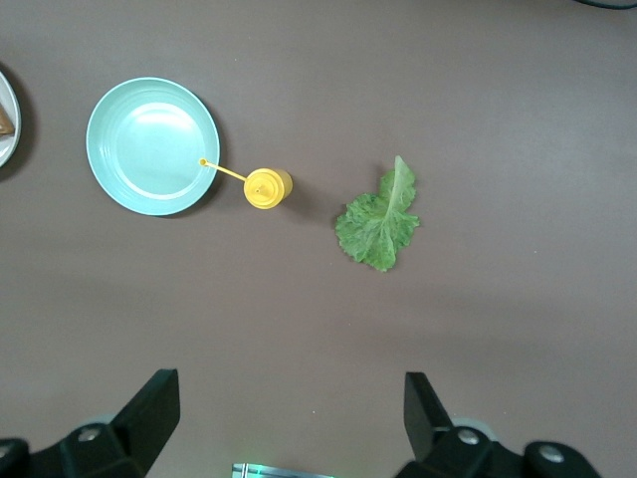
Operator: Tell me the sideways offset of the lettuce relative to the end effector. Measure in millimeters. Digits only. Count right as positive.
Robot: 101
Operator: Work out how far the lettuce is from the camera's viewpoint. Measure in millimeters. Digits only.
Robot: 586
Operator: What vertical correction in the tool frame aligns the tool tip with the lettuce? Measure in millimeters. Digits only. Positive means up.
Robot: 39
